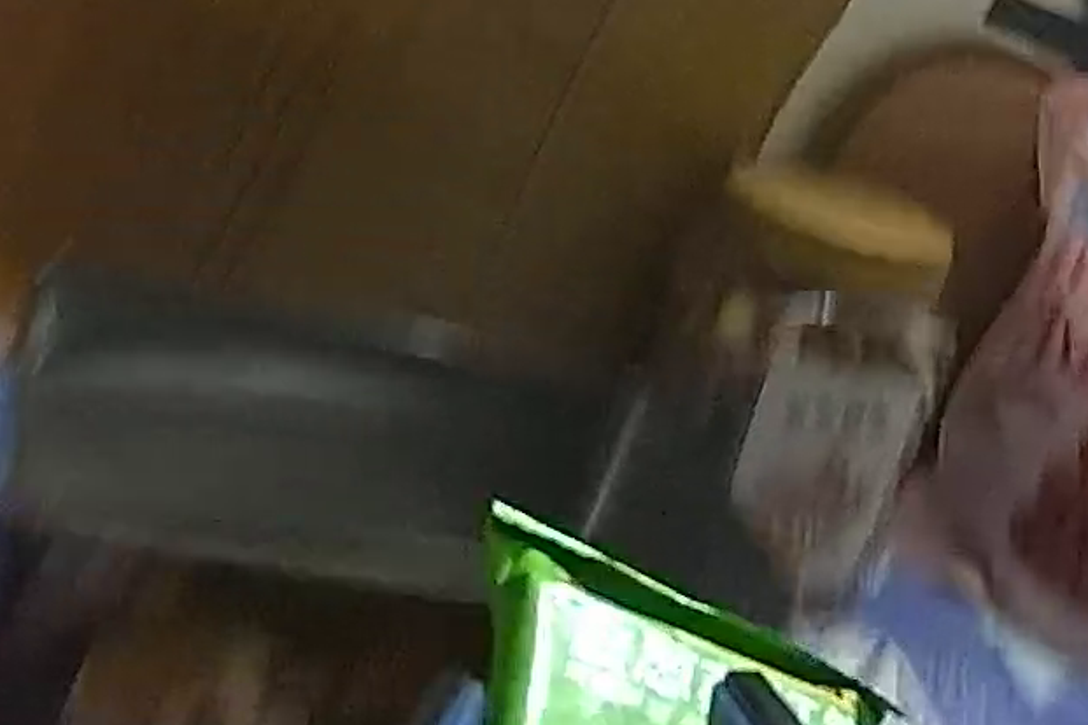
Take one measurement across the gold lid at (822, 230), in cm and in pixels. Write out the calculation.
Real size ≈ 8.3 cm
Edge pixels: (730, 210), (951, 260)
Size in the image = √((951 - 730)² + (260 - 210)²) = 227 px
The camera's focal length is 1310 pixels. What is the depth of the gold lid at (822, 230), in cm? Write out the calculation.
Depth = focal length · real size / size in the image = 1310 · 8.3 / 227 = 47.9 cm
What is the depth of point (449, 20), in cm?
44.4
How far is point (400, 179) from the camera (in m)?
0.476
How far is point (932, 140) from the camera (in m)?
0.536
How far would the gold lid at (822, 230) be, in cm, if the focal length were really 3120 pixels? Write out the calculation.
Depth = focal length · real size / size in the image = 3120 · 8.3 / 227 = 114.1 cm
